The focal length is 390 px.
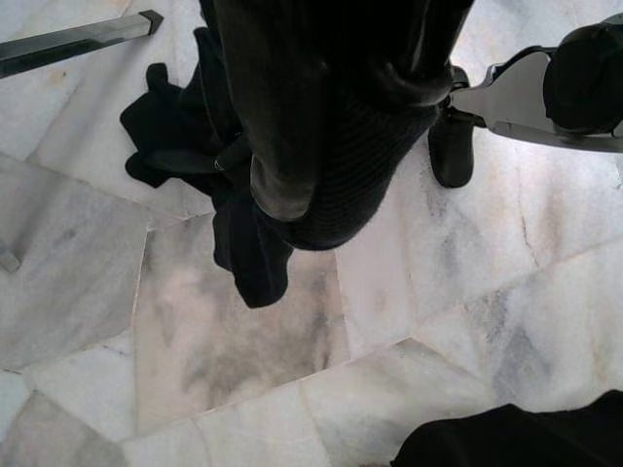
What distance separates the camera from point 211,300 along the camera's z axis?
613 millimetres

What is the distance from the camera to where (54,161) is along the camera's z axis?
56.9 centimetres

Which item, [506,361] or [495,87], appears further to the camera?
[506,361]

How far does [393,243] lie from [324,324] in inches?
6.83

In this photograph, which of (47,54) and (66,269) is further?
(66,269)

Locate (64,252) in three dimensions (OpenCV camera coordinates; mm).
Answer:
(-370, 24, 583)

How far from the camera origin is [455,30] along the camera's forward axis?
0.081 m

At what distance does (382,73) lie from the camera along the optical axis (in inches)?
3.17

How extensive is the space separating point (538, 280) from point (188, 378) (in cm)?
61.3

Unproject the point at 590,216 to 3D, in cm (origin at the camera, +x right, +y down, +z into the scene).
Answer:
(49.2, -3.6, 66.9)

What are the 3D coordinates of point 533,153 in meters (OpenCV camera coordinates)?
(0.379, -0.141, 0.647)

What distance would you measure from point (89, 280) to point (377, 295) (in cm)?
45.2

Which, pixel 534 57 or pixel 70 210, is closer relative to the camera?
pixel 534 57

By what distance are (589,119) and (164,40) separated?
547 mm

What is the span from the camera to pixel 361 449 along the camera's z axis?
2.147 ft

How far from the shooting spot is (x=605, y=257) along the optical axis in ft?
2.219

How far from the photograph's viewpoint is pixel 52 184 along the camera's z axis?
57.2 centimetres

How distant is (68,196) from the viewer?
0.576 m

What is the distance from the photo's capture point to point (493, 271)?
653 mm

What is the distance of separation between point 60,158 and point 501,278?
2.380 feet

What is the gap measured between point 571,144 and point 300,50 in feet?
1.216
